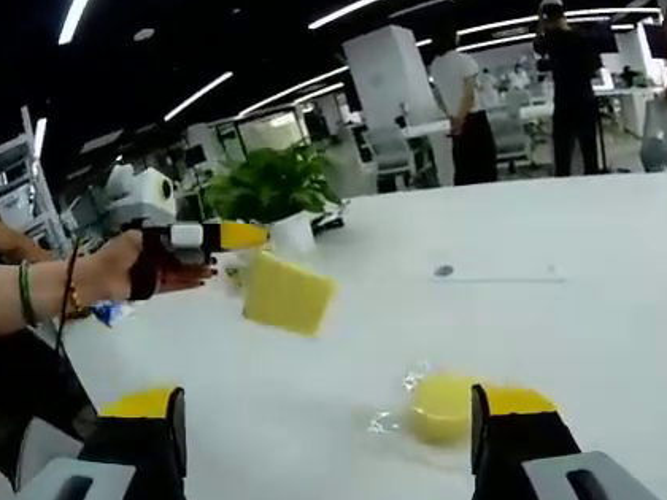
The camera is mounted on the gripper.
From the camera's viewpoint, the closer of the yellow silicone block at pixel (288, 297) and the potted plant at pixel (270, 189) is the yellow silicone block.
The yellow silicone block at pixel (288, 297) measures 8.7 centimeters across.
